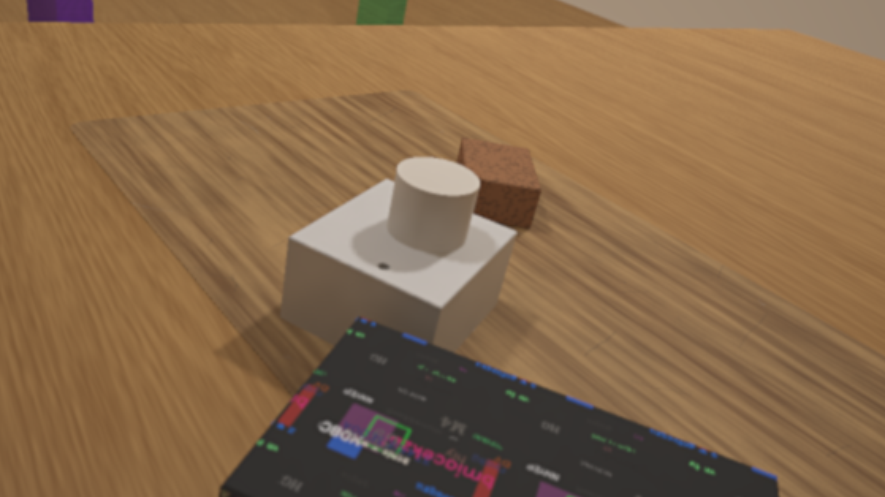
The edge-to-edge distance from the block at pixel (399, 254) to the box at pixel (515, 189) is 5.9 cm.
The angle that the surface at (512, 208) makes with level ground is 90°.
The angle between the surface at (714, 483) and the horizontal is 0°.
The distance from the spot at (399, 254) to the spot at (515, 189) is 12.2 cm.
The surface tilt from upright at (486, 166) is 90°.
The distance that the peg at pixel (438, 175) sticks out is 2.4 cm.
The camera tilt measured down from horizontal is 30°.
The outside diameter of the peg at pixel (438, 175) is 3.1 cm.
